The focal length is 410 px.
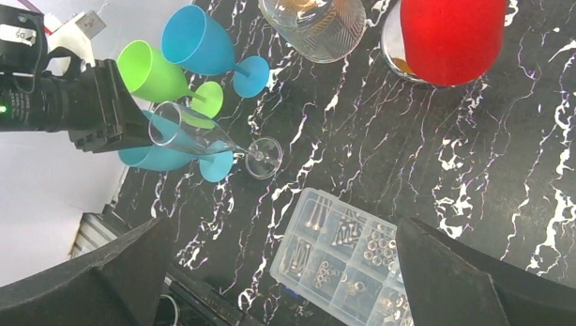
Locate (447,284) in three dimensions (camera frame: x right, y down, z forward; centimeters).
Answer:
(4.0, 3.0, 10.1)

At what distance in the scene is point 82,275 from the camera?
88 millimetres

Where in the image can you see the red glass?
(451, 14)

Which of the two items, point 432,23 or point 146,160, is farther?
point 146,160

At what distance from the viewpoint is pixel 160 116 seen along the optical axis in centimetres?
50.9

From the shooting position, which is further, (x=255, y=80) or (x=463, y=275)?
(x=255, y=80)

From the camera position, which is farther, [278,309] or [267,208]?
[267,208]

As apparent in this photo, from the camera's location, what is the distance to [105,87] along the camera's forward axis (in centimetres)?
45.7

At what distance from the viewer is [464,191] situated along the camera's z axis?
49.3 centimetres

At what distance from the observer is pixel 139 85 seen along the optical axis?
0.62 meters

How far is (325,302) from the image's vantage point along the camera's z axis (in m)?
0.51

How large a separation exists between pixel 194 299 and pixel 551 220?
0.53 m

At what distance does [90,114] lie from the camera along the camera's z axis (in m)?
0.45

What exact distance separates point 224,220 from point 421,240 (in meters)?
0.57

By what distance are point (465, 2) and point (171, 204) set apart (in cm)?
60.1

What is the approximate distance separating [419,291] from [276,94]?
568 mm

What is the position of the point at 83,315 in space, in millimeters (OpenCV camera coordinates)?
(-44, 32, 85)

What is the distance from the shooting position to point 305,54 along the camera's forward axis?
34.9cm

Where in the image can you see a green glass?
(148,70)
